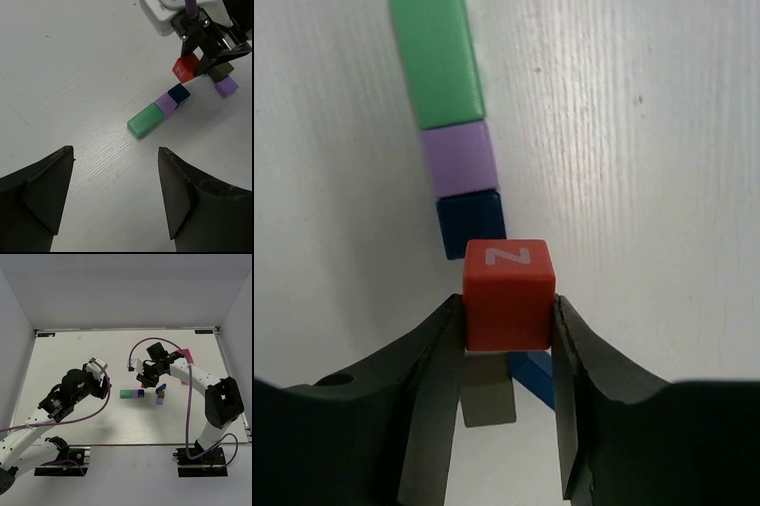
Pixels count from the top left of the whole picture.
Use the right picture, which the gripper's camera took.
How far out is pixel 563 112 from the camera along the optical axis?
208 mm

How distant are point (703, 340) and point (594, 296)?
0.253 ft

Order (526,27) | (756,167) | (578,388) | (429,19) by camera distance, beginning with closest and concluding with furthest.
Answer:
(578,388) < (429,19) < (526,27) < (756,167)

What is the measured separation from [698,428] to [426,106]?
0.564 ft

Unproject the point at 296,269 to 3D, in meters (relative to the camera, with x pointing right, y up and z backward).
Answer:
(-0.115, -0.009, -0.230)

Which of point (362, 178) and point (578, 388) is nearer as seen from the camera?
point (578, 388)

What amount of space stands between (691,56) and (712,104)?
2.6 cm

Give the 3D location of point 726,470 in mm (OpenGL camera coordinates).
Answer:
(16, -16, -29)

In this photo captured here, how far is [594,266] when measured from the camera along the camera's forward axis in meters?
0.233

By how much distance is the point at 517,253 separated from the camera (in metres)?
0.147

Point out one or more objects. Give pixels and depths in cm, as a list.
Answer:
- brown block (487, 401): 22.4 cm
- slanted blue block (533, 377): 22.0 cm
- dark blue block (471, 220): 19.3 cm
- red block (508, 296): 13.5 cm

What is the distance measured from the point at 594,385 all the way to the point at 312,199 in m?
0.195

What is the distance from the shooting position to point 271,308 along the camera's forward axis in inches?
9.31

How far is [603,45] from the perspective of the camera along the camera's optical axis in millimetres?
199

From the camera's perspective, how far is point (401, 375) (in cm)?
7.9

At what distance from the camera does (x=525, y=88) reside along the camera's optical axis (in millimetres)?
204

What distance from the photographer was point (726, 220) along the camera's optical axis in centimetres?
22.6

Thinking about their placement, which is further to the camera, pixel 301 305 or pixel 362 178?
pixel 301 305
